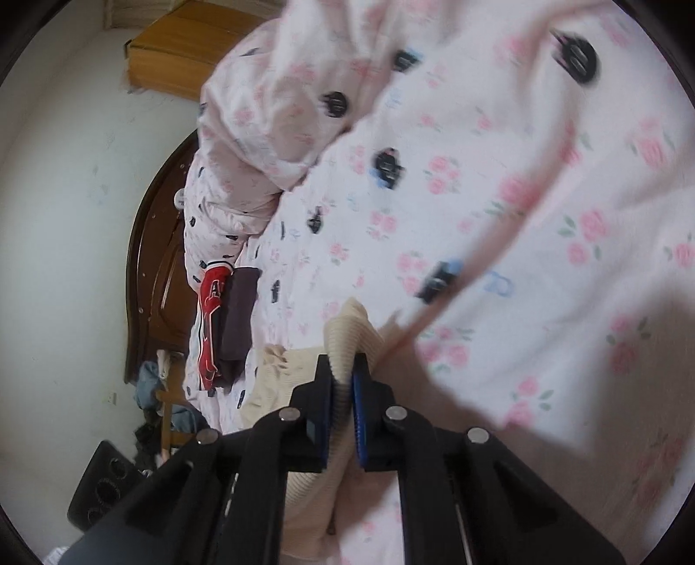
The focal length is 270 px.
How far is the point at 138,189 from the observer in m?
1.19

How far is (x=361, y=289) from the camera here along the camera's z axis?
0.20 m

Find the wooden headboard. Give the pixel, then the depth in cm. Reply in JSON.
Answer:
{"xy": [152, 261], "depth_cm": 125.0}

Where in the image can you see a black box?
[104,482]

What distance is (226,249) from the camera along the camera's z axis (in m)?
0.69

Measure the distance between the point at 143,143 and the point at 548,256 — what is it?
6.452 ft

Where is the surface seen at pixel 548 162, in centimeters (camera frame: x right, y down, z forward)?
(8.5, -5.3, 7.5)

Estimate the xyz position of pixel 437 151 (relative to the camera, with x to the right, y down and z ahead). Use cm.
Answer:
(6.1, -8.8, 14.4)

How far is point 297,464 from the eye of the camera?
0.07 meters

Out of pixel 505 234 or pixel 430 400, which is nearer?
pixel 505 234

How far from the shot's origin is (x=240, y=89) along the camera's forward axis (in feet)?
0.80

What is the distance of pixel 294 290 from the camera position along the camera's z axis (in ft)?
1.00

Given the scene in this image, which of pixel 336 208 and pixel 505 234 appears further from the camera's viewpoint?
pixel 336 208

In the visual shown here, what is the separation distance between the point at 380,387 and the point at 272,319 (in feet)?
0.91

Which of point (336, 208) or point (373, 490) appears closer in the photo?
point (373, 490)

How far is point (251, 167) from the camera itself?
385mm

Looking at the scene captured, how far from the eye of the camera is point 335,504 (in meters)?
0.14

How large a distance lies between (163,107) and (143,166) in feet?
1.59

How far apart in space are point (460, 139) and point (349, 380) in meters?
0.14

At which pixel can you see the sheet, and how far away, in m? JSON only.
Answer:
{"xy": [499, 217], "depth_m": 0.094}
